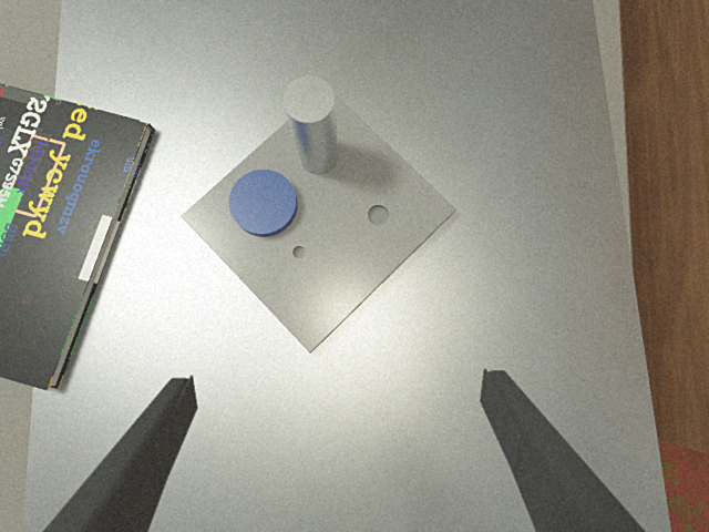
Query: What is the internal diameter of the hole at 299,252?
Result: 7 mm.
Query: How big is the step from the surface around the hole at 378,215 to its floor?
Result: 4 mm.
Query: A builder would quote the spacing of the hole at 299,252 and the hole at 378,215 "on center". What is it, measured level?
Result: 49 mm.
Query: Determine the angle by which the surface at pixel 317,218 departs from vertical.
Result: 90°.
